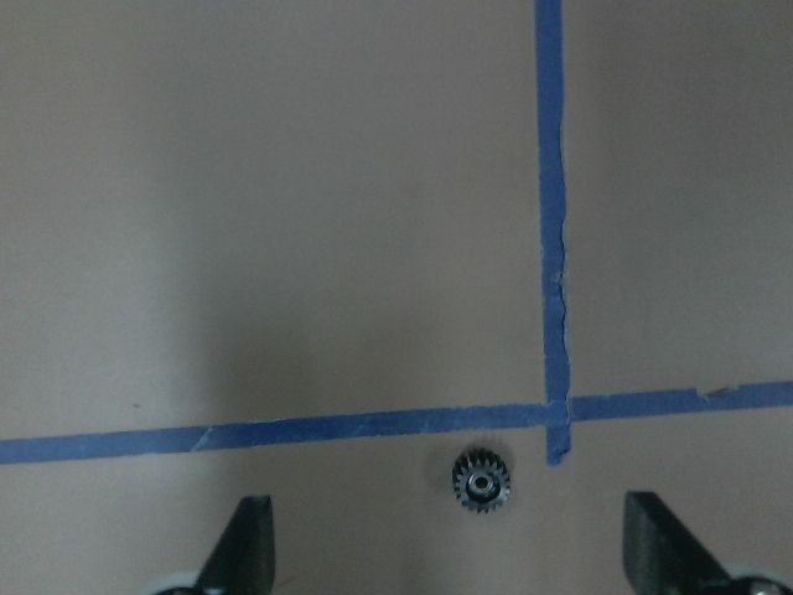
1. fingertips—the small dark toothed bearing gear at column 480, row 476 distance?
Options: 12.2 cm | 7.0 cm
7.0 cm
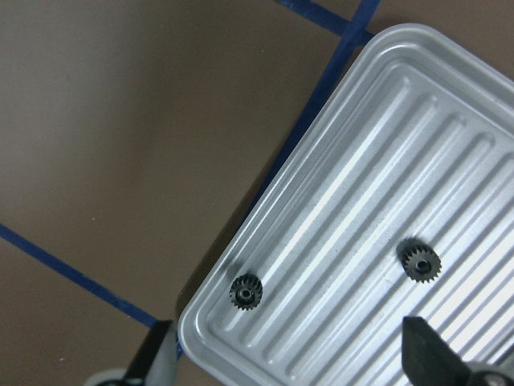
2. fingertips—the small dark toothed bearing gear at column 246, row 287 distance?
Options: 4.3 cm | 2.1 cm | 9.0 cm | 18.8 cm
9.0 cm
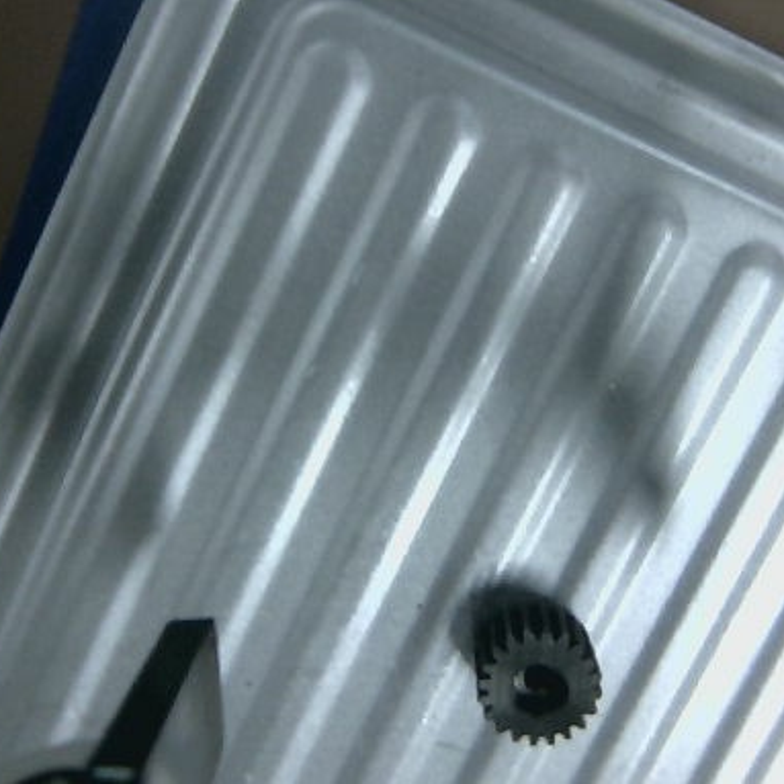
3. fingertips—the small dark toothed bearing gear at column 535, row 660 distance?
1.0 cm
